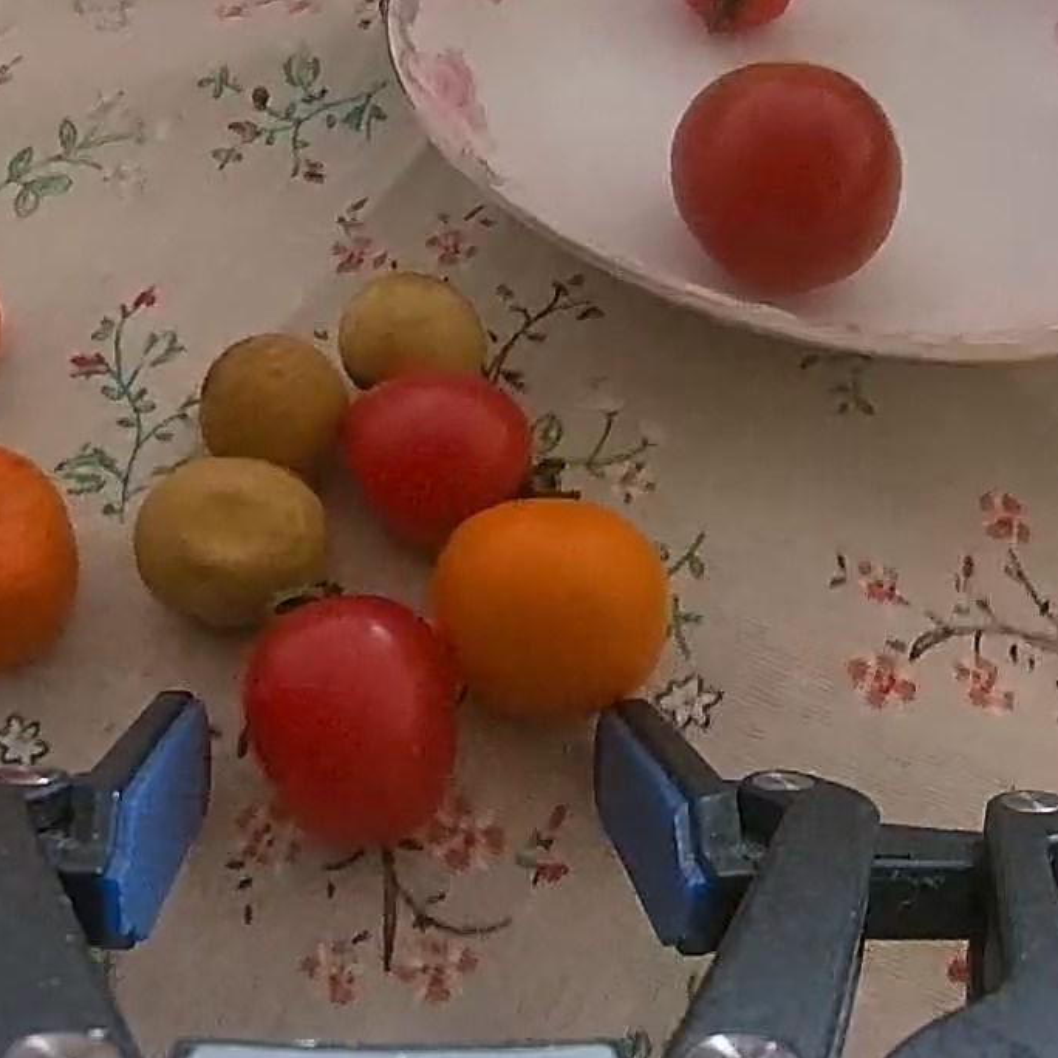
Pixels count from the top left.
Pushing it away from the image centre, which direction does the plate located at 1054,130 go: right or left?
right
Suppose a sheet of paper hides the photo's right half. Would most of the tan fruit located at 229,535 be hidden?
no
